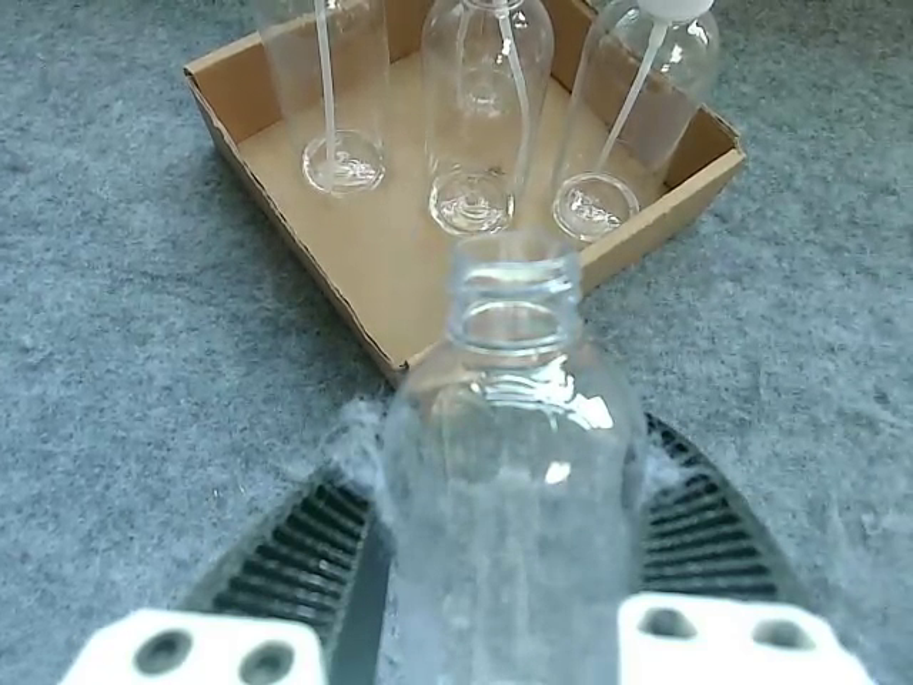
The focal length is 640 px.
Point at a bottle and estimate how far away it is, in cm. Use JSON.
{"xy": [648, 67], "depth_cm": 18.7}
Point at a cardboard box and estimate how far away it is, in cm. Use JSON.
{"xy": [373, 249], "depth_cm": 26.2}
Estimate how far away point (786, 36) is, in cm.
32.6
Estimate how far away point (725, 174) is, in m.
0.24
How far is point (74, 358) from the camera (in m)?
0.24
